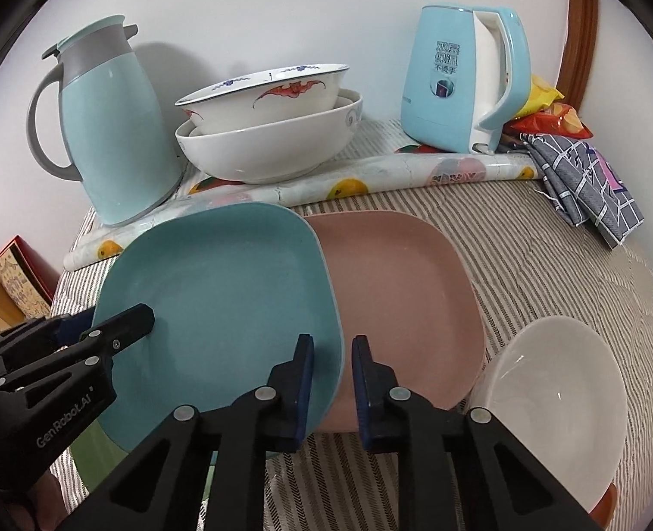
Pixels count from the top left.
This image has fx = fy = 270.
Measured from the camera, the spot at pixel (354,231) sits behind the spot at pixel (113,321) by 9cm.
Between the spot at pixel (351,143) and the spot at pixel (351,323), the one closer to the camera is the spot at pixel (351,323).
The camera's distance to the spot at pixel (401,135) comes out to 33cm.
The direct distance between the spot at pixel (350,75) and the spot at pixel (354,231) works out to 28cm.
